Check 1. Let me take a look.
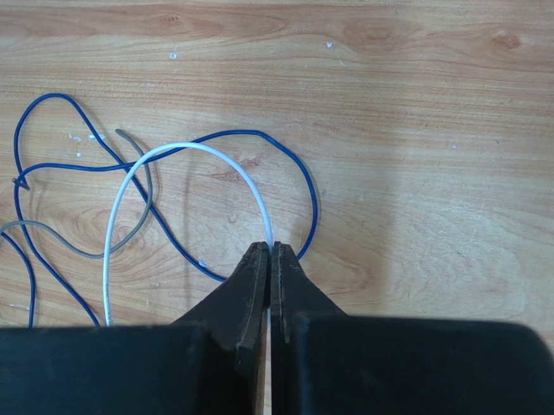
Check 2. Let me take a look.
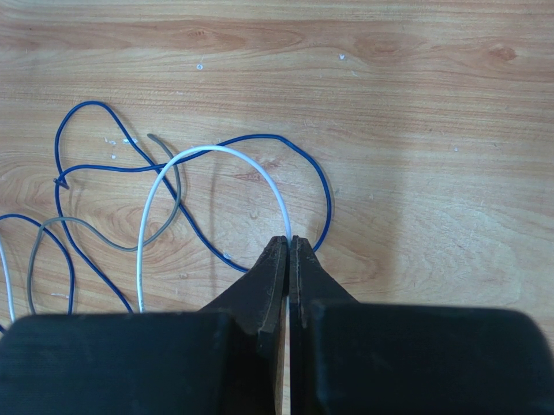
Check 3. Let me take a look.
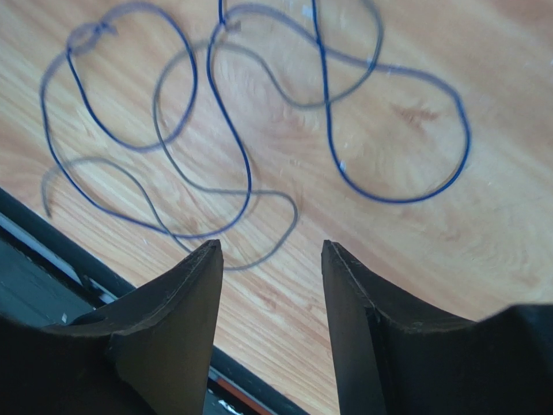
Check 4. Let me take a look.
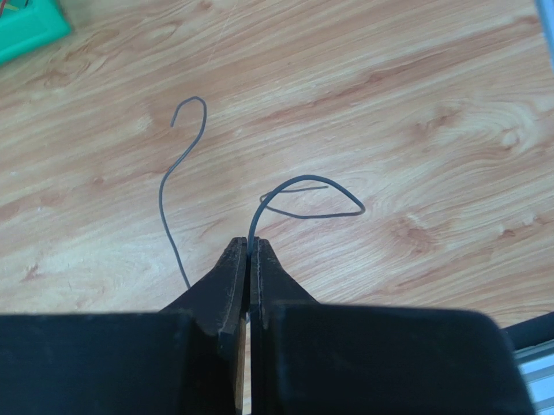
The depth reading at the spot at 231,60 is 0.324 meters.
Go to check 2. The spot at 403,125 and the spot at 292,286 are 0.096 meters apart.
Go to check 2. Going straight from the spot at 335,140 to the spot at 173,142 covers 0.082 meters.
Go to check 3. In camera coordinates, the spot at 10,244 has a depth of 0.282 meters.
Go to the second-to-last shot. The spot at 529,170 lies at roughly 0.185 meters from the camera.
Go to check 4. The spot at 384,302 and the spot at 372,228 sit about 0.070 meters from each other.
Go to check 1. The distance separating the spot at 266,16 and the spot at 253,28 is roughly 0.007 meters.
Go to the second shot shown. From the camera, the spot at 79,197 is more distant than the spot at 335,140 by 0.044 meters.
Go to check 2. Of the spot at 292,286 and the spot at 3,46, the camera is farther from the spot at 3,46.
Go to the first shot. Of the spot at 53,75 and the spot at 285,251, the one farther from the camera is the spot at 53,75.
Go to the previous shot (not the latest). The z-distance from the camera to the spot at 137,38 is 0.206 meters.
